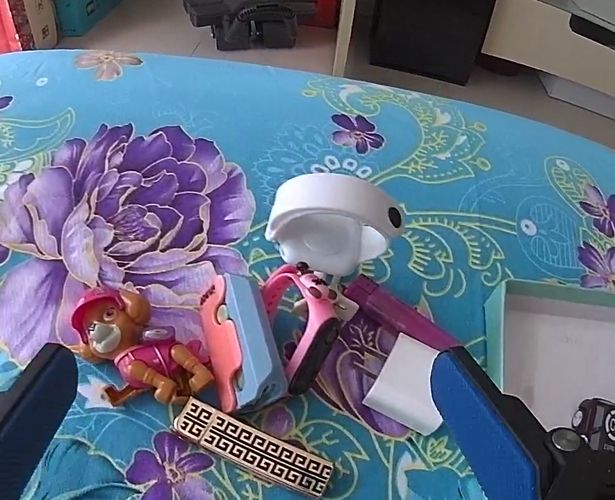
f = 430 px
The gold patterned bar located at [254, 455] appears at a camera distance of 18.7 cm.
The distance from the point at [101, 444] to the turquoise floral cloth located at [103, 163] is 21.1 cm.
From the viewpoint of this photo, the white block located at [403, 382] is 21.1 cm away.
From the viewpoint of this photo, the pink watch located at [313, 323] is 20.2 cm away.
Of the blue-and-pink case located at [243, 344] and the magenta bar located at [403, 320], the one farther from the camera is the magenta bar.
